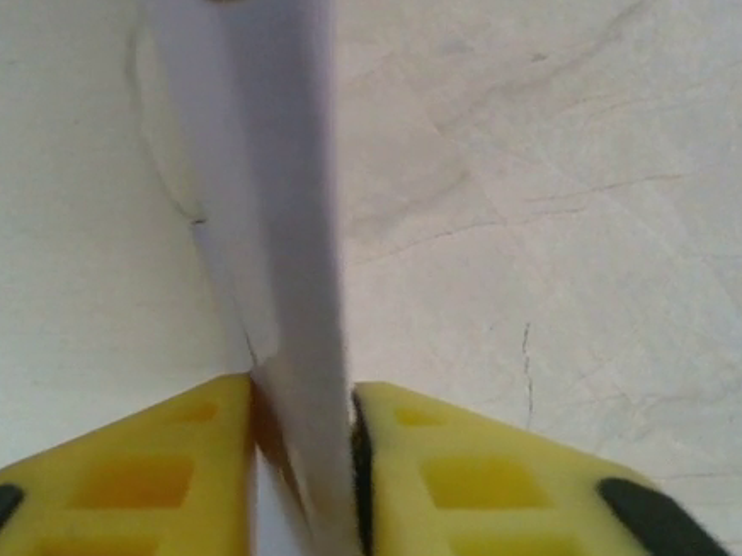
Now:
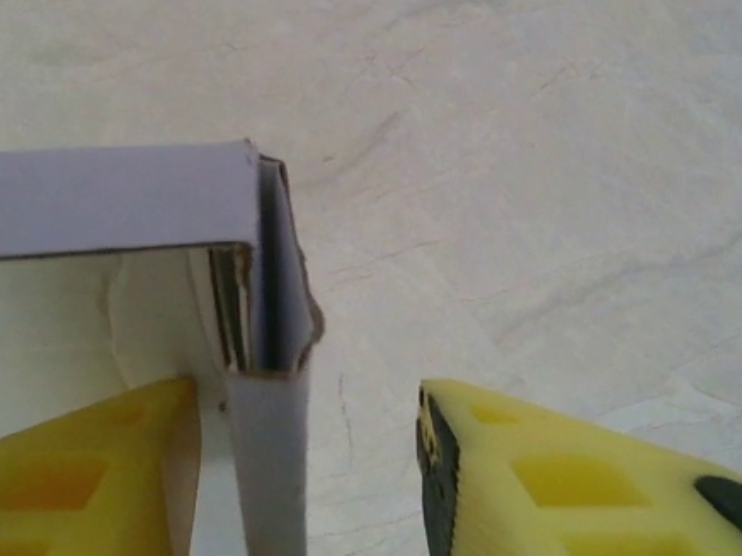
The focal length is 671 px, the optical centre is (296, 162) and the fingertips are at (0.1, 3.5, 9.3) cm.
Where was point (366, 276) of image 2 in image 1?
[574, 209]
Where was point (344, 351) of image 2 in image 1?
[533, 296]
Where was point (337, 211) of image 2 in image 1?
[545, 125]
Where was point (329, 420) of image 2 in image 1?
[504, 374]
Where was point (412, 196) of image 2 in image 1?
[651, 113]
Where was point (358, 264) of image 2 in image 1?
[565, 193]
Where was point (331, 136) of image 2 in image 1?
[546, 28]
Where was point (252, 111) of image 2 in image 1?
out of view
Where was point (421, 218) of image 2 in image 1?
[659, 143]
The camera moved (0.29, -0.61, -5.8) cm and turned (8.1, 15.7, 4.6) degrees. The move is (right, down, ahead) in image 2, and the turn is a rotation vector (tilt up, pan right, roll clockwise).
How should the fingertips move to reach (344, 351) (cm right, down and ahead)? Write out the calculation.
Same point in image 1: (533, 296)
Lens distortion: small
Without the rotation = (533, 296) rotated by (-8.1, -15.7, -4.6) degrees = (358, 375)
Parallax in y = 375 - 351 = 24 px
Pixels from centre = 375 - 162 = 213 px
Depth = (focal length * move down - pixels from centre * move ahead) / parallax = (671 * (-0.61) - 213 * (-5.8)) / 24 = (-409.31 - (-1235.4)) / 24 = 826.09 / 24 = 34.4 cm
Right of the camera = (x - centre x) * depth / focal length = (344 - 296) * 34.4 / 671 = 2.5 cm
Down from the camera = (y - centre y) * depth / focal length = (351 - 162) * 34.4 / 671 = 9.7 cm
Offset = (right, down, depth) - fingertips = (2.5, 9.7, 34.4) - (0.1, 3.5, 9.3) = (2.4, 6.2, 25.1) cm
Between the fingers? no
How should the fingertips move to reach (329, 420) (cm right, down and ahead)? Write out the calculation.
Same point in image 1: (504, 374)
Lens distortion: small
Without the rotation = (504, 374) rotated by (-8.1, -15.7, -4.6) degrees = (340, 460)
Parallax in y = 460 - 420 = 40 px
Pixels from centre = 460 - 162 = 298 px
Depth = (focal length * move down - pixels from centre * move ahead) / parallax = (671 * (-0.61) - 298 * (-5.8)) / 40 = (-409.31 - (-1728.4)) / 40 = 1319.09 / 40 = 33.0 cm
Right of the camera = (x - centre x) * depth / focal length = (329 - 296) * 33.0 / 671 = 1.6 cm
Down from the camera = (y - centre y) * depth / focal length = (420 - 162) * 33.0 / 671 = 12.7 cm
Offset = (right, down, depth) - fingertips = (1.6, 12.7, 33.0) - (0.1, 3.5, 9.3) = (1.5, 9.2, 23.7) cm
Between the fingers? no
